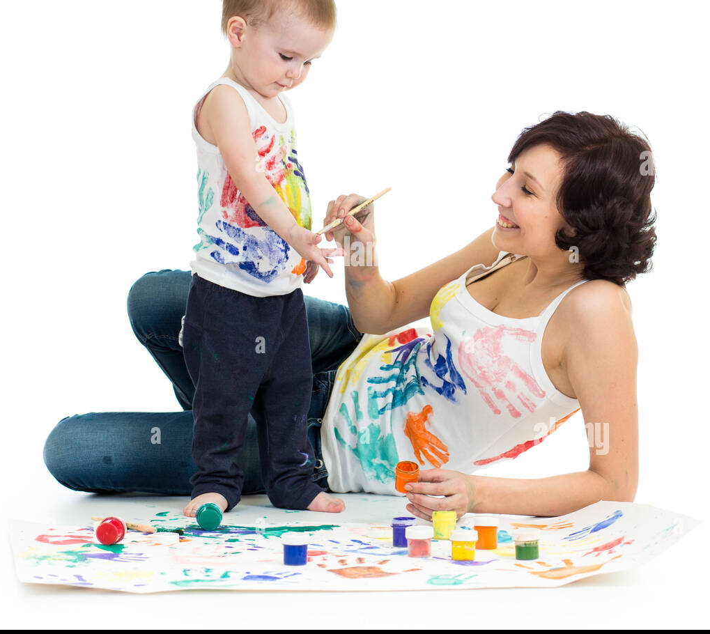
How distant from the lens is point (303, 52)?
1.91 metres

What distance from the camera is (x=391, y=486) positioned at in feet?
7.29

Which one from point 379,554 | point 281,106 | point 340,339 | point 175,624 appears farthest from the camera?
point 340,339

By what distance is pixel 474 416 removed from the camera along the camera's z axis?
6.73ft

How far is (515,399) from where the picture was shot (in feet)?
6.49

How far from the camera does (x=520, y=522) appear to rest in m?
1.94

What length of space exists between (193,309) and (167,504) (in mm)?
419

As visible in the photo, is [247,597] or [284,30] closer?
[247,597]

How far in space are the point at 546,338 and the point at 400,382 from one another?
14.6 inches

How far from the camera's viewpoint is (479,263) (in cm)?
229

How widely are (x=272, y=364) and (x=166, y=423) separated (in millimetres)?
313

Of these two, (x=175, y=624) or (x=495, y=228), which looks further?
(x=495, y=228)

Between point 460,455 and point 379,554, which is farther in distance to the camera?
point 460,455

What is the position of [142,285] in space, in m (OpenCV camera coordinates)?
(-0.48, -0.07, 2.38)

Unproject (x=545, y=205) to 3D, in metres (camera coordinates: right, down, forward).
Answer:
(0.36, -0.21, 1.95)

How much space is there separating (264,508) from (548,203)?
818 millimetres

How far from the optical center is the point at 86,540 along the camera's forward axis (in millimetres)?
1784

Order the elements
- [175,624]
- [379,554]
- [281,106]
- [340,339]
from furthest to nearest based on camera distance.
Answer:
[340,339] > [281,106] > [379,554] > [175,624]

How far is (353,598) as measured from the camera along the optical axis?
5.04 feet

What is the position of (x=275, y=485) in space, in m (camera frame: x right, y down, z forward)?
(-0.16, 0.33, 2.10)

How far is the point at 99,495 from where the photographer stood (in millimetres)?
2289

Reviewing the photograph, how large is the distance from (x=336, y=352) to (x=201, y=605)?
1045 millimetres

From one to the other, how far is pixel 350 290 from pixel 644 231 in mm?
647
